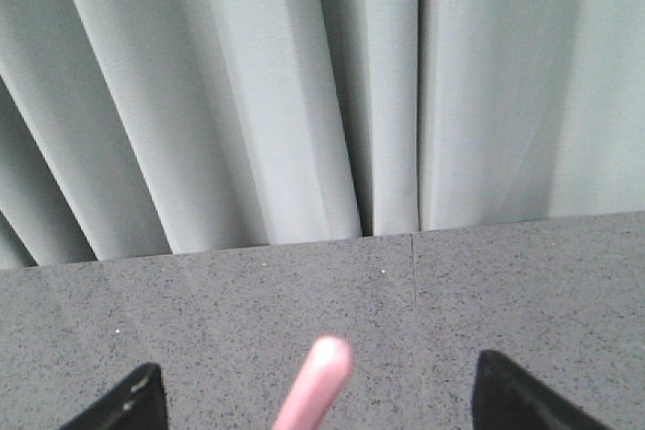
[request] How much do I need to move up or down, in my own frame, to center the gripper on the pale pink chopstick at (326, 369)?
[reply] From the hand camera's perspective, the pale pink chopstick is offset from the gripper centerline by 15 mm up.
